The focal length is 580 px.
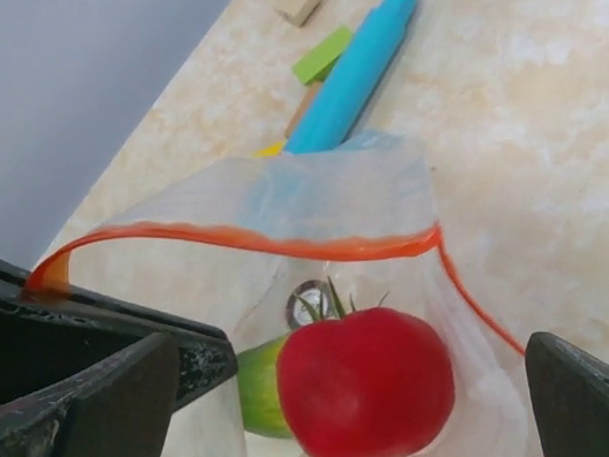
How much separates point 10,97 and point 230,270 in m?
0.28

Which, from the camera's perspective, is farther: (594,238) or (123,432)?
(594,238)

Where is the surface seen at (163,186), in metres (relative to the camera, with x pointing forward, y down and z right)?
(0.530, -0.036, -0.122)

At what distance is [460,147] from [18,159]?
43.1 cm

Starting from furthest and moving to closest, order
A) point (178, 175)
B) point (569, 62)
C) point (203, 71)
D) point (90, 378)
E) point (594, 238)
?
point (203, 71) > point (178, 175) > point (569, 62) > point (594, 238) > point (90, 378)

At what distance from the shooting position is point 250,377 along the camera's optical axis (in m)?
0.34

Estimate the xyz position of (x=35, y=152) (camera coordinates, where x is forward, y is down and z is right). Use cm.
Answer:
(60.1, -7.3, -25.9)

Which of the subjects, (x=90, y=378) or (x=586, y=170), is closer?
(x=90, y=378)

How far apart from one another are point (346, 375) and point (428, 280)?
0.456 feet

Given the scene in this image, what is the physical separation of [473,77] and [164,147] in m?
0.29

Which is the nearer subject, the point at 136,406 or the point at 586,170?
the point at 136,406

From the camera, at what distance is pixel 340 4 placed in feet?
1.66

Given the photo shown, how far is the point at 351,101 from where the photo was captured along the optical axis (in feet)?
1.39

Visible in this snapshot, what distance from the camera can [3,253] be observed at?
624 millimetres

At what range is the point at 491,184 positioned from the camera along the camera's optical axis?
365 millimetres

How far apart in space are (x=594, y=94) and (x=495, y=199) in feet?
0.30

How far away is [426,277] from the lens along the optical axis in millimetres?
356

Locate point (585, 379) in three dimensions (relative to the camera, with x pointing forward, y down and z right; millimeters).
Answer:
(104, 29, 53)

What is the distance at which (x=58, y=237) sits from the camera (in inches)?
22.70

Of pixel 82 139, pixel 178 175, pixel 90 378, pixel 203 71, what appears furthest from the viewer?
pixel 82 139

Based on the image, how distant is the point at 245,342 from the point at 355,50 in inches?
8.89

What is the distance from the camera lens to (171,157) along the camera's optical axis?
0.54 m

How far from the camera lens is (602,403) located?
9.6cm
